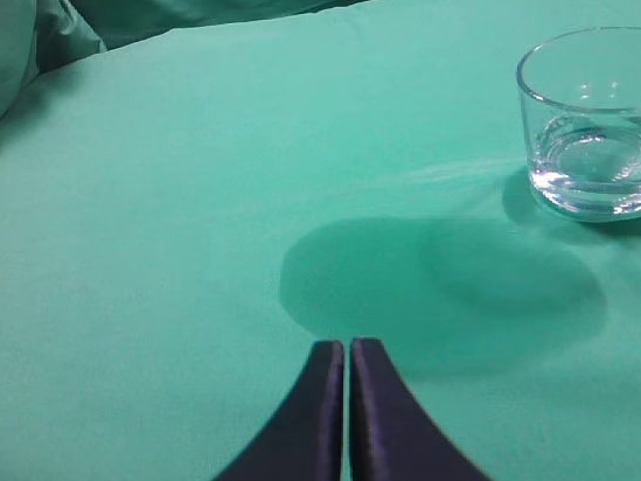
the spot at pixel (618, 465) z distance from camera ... 22.1 centimetres
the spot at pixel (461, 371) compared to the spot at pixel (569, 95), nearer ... the spot at pixel (461, 371)
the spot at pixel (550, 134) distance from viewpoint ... 29.9 centimetres
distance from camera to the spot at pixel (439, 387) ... 26.4 centimetres
